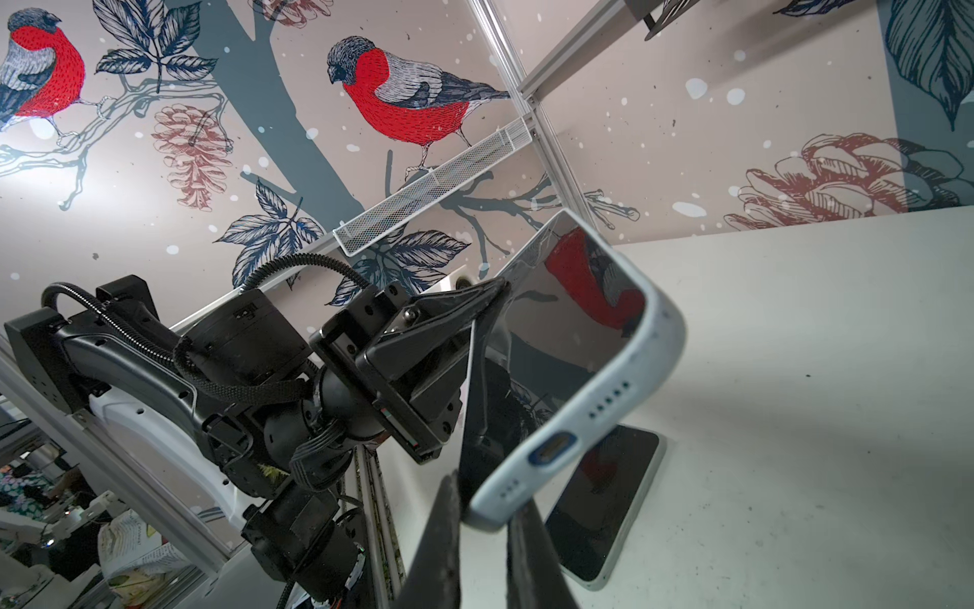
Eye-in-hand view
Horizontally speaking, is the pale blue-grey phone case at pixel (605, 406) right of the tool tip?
yes
